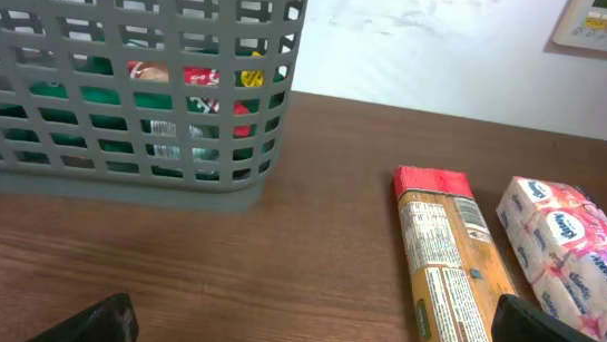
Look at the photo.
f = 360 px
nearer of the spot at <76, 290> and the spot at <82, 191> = spot at <76, 290>
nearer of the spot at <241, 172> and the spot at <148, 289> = spot at <148, 289>
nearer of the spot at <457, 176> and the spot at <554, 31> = spot at <457, 176>
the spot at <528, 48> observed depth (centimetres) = 54
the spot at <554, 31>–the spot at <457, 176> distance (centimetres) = 32
